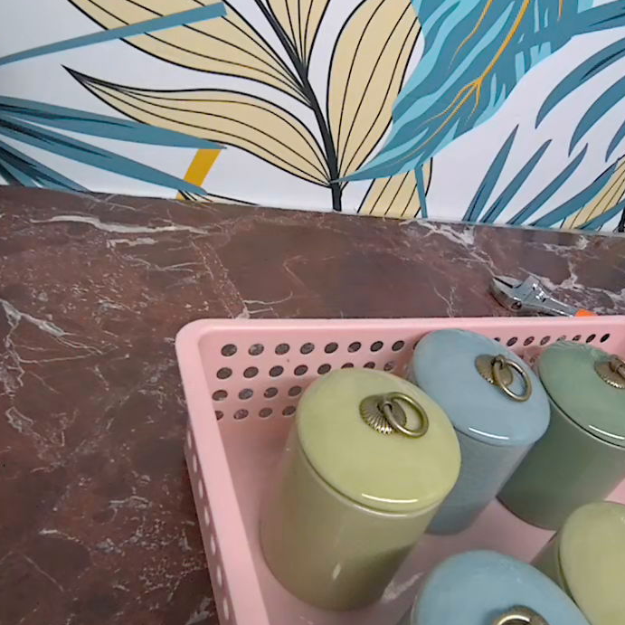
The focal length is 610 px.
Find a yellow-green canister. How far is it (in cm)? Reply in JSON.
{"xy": [367, 474], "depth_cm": 25.7}
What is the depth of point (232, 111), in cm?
53.6
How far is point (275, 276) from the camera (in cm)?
49.4
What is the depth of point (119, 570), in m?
0.290
